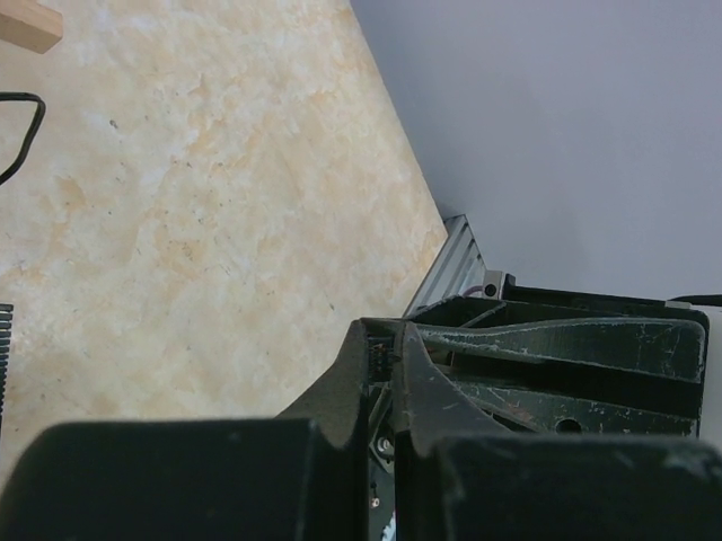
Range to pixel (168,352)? ~32.6 cm
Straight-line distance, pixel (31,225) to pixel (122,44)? ~14.3 cm
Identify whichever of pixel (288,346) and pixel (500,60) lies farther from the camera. Pixel (500,60)
